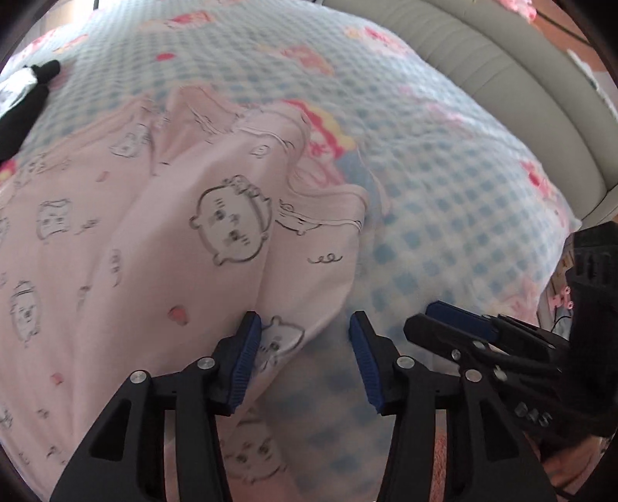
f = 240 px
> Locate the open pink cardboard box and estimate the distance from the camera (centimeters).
No open pink cardboard box in view.
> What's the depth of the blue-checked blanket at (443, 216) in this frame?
22.1 centimeters.
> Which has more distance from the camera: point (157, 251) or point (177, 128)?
Point (177, 128).
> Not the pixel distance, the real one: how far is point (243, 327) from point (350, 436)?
9.5 centimeters.
